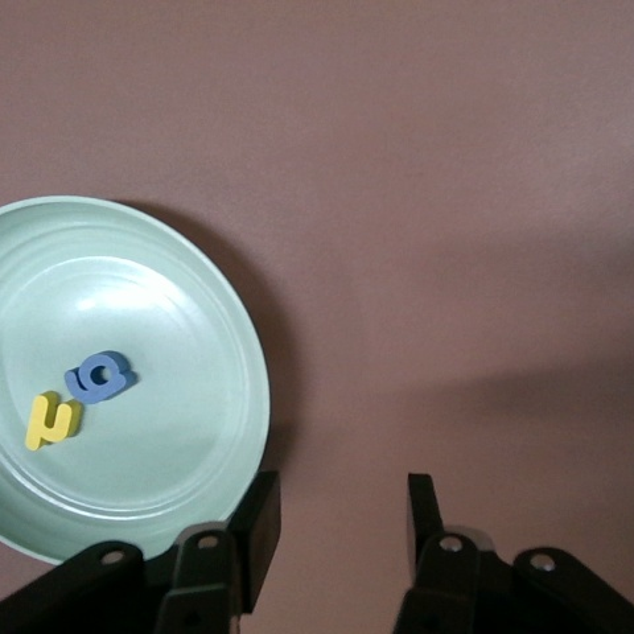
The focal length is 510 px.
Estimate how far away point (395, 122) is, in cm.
25.9
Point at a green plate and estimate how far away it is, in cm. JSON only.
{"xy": [60, 280], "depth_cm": 27.7}
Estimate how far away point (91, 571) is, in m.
0.103
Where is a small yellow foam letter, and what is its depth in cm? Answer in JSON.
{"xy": [54, 422], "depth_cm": 28.7}
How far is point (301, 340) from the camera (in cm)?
27.8
